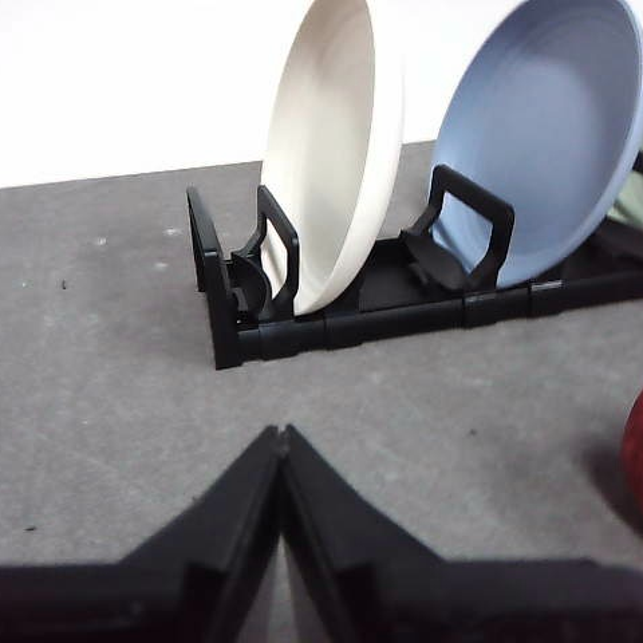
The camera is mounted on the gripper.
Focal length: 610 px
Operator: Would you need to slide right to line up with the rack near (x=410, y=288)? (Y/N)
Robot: Y
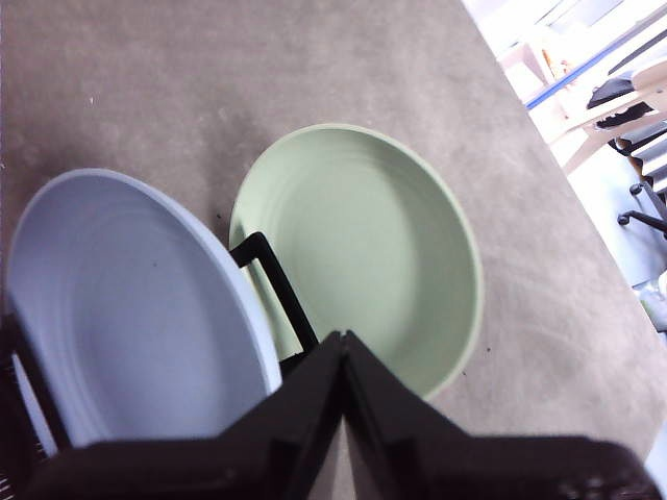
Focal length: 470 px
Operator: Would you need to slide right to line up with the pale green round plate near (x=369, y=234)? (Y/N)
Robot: Y
